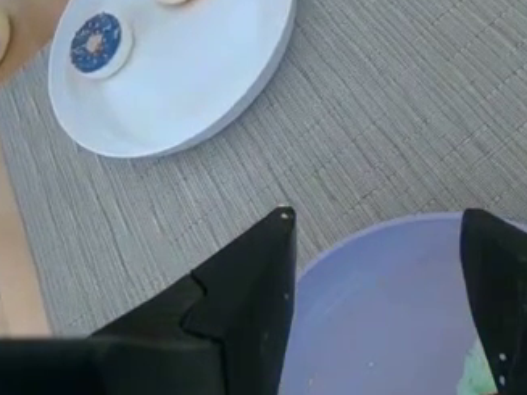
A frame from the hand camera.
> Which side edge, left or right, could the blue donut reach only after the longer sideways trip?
Right.
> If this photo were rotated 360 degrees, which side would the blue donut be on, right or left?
Left.
